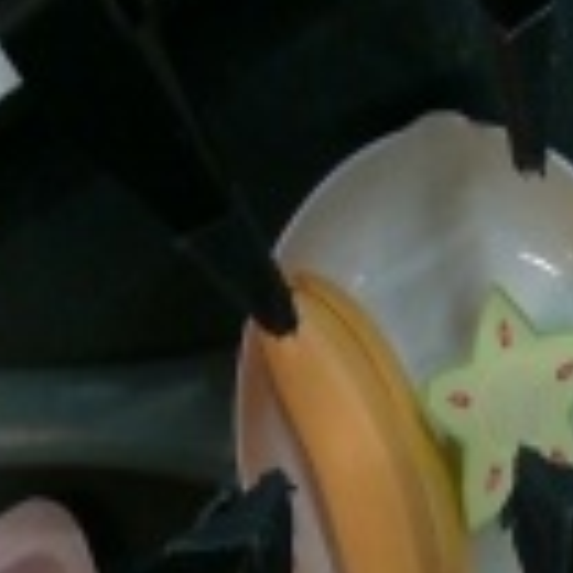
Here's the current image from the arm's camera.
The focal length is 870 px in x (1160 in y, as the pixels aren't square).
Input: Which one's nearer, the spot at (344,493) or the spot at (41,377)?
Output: The spot at (344,493)
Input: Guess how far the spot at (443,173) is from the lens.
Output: Approximately 10.6 inches
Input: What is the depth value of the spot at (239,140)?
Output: Approximately 11.9 inches
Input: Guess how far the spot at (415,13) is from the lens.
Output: Approximately 11.7 inches
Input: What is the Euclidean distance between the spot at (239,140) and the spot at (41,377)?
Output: Approximately 3.5 inches
